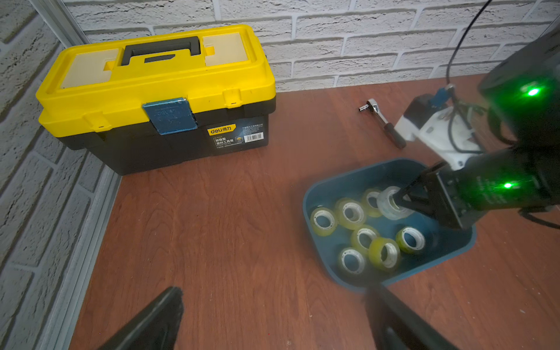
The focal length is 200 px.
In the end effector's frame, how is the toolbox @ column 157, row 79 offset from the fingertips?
17.8 cm to the left, 8.1 cm up and 26.5 cm forward

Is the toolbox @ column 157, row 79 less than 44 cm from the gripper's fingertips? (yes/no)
yes

